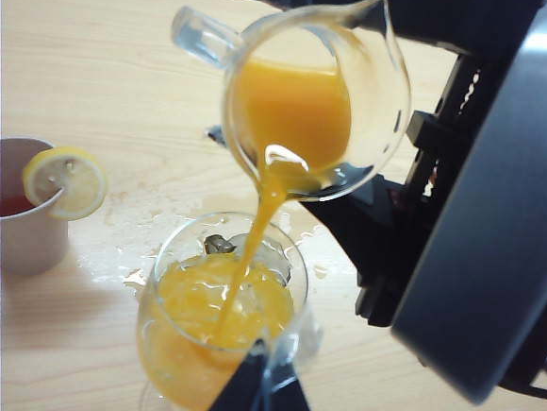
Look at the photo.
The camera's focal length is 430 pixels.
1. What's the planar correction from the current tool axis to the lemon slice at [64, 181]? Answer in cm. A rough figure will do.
To center the lemon slice at [64, 181] on the tool axis, the gripper moves 16 centimeters left and 6 centimeters down.
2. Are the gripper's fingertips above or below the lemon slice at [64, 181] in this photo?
The gripper's fingertips appear below the lemon slice at [64, 181] in the photo.
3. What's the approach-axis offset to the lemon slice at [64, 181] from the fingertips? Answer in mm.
Looks like 198 millimeters.
